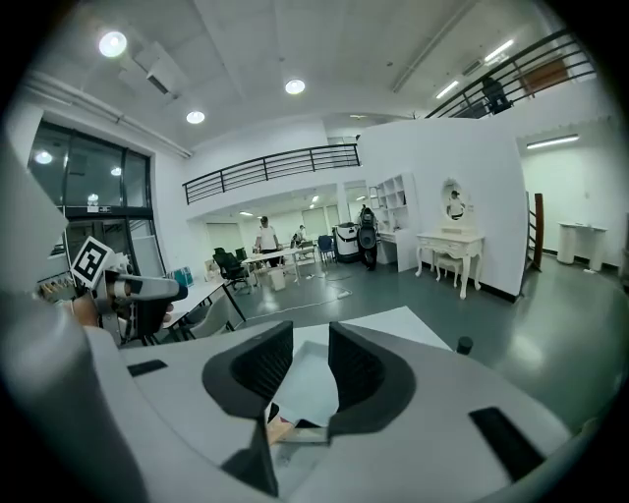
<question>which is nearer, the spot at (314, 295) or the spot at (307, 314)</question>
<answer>spot at (307, 314)</answer>
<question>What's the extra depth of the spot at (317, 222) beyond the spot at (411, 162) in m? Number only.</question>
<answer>2.74</answer>
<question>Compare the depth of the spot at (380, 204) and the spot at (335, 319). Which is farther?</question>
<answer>spot at (380, 204)</answer>
